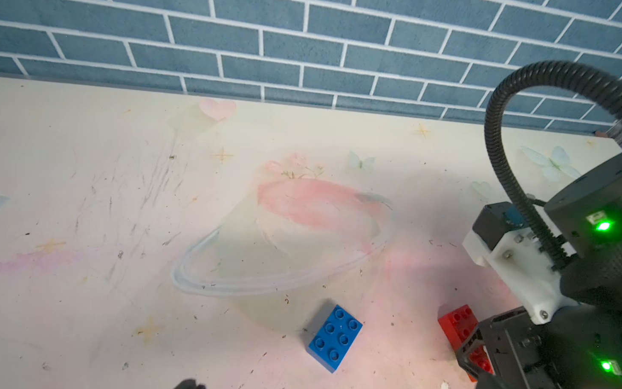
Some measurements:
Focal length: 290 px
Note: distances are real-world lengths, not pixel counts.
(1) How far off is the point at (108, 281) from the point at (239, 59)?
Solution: 32.6 cm.
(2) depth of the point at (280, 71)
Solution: 47.2 cm.
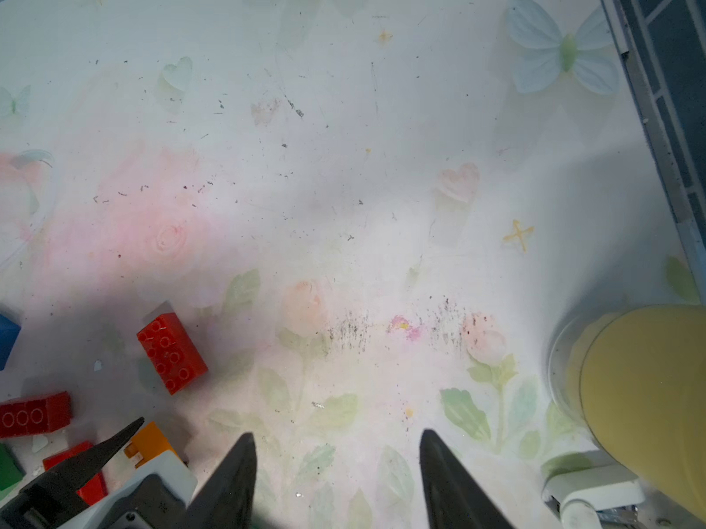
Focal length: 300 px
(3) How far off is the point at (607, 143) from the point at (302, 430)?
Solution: 36.0 cm.
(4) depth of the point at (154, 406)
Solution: 27.9 cm.
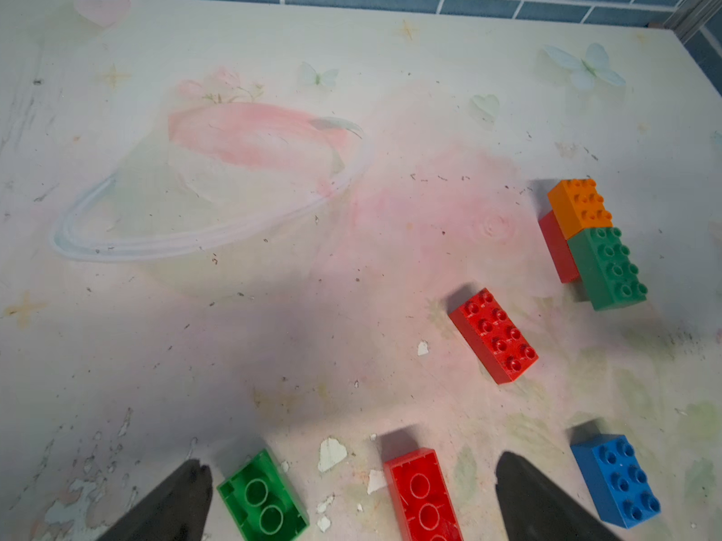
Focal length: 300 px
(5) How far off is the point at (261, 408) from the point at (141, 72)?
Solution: 31.2 cm.
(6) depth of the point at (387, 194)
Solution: 28.7 cm.
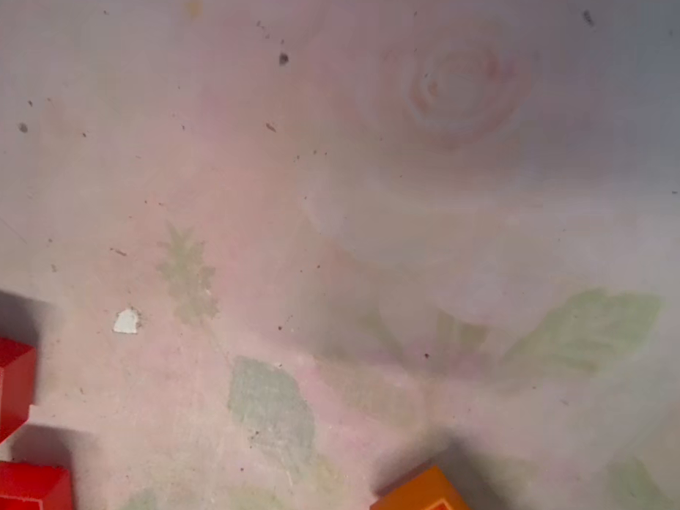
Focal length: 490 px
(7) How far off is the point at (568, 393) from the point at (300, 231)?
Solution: 11.4 cm.
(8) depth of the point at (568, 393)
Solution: 19.0 cm.
